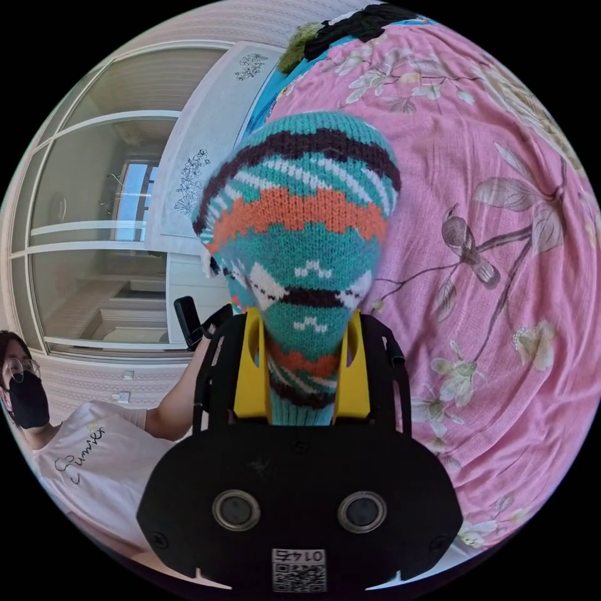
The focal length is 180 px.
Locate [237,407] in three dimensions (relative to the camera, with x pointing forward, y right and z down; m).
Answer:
(0.060, -0.025, 0.039)

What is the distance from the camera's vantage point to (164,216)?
30.76 inches

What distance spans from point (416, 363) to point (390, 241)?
4.05 inches

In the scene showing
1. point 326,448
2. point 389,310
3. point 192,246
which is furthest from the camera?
point 192,246

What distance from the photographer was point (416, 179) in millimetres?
111

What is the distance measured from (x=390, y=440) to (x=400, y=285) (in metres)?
0.121

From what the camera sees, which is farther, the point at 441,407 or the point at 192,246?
the point at 192,246

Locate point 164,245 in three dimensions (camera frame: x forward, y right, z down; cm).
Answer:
(85.5, -84.8, -37.8)

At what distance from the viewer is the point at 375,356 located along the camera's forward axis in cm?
7.8

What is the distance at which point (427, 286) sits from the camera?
4.50 inches

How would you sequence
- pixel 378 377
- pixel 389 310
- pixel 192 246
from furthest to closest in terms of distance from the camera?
pixel 192 246 → pixel 389 310 → pixel 378 377

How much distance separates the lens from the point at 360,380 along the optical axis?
0.069 meters

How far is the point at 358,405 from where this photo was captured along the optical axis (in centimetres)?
6.1

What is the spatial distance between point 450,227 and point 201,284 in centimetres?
146.7

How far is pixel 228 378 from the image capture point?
0.070m

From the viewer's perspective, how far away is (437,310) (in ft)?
0.352

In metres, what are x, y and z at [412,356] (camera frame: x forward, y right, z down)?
(0.121, 0.089, 0.040)

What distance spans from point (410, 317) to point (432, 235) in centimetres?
6.8

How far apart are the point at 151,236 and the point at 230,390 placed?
124.5 centimetres

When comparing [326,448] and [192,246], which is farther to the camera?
[192,246]

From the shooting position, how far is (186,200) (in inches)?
31.41

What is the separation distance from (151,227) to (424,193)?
1.277 meters

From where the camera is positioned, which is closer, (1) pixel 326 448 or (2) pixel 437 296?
(1) pixel 326 448
